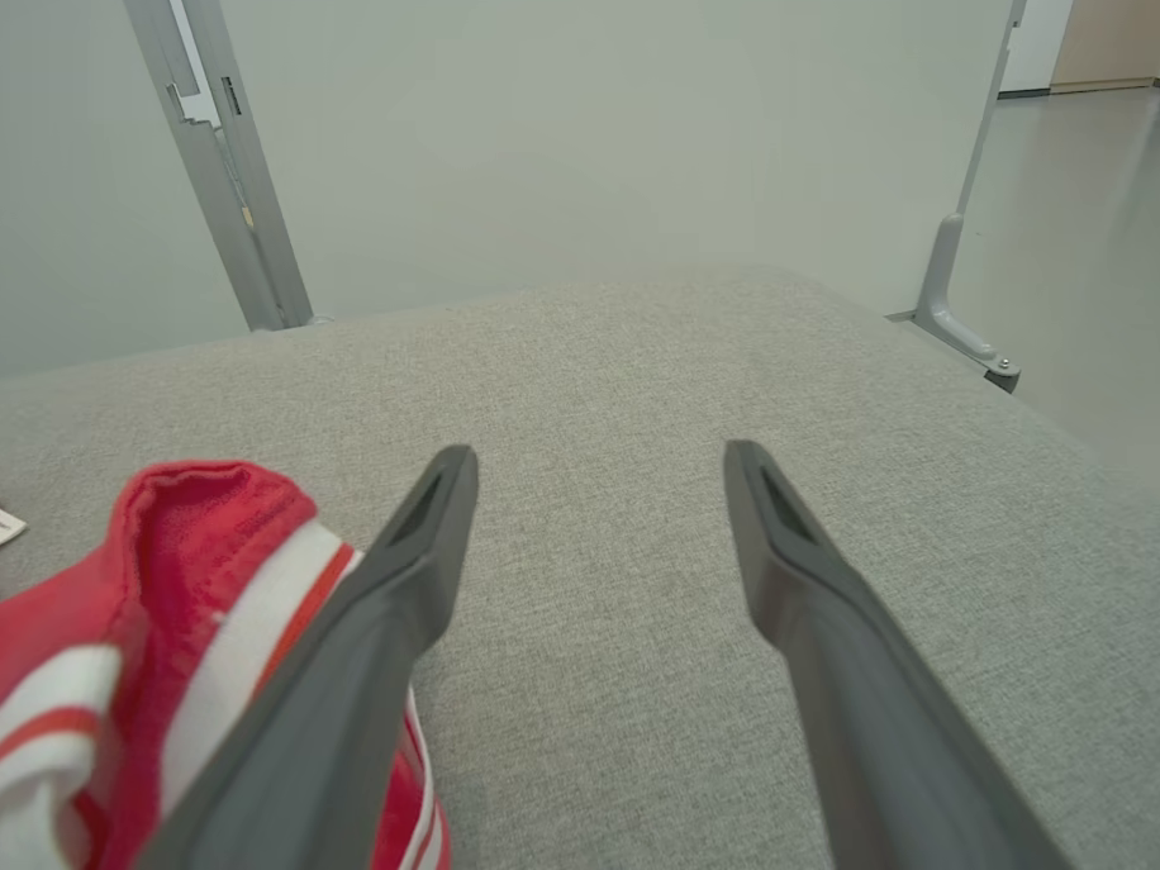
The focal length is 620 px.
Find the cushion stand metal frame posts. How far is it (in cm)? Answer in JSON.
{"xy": [210, 148], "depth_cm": 62.9}
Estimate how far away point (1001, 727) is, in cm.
19.6
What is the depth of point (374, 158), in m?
0.68
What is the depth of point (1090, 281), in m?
1.35
